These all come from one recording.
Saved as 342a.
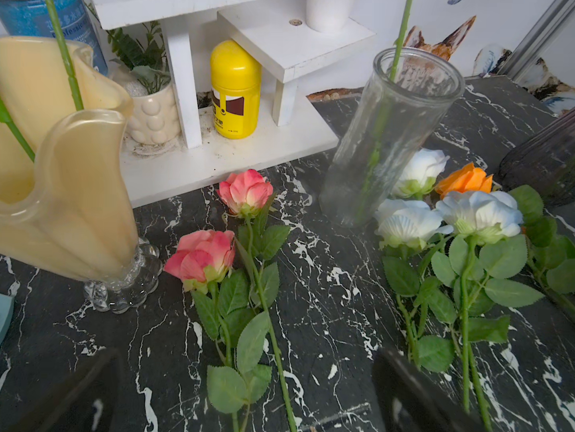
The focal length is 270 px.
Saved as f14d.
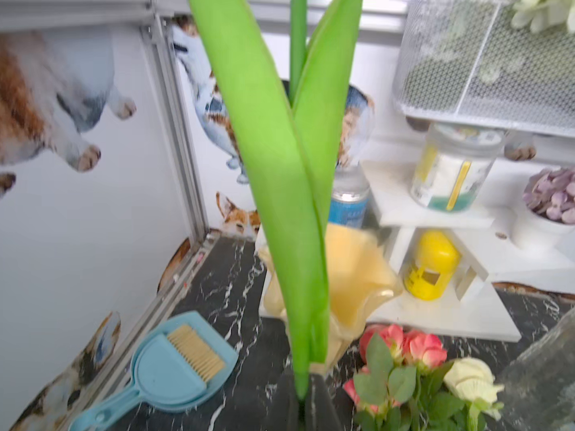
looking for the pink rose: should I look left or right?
right
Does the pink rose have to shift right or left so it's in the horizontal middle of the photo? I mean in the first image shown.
right
